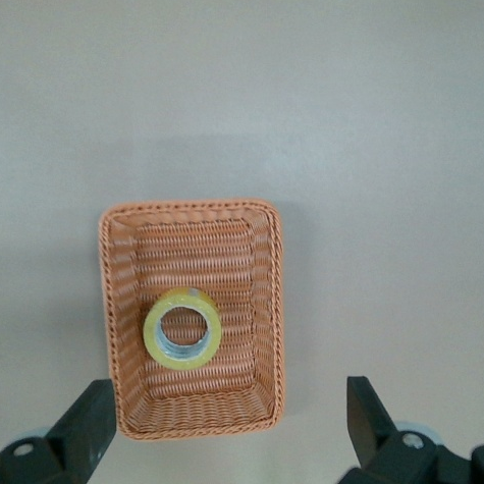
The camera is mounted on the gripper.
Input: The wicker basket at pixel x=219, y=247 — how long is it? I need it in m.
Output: 0.34 meters
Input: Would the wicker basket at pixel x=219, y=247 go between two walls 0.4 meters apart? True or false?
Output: True
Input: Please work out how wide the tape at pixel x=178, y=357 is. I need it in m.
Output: 0.11 meters
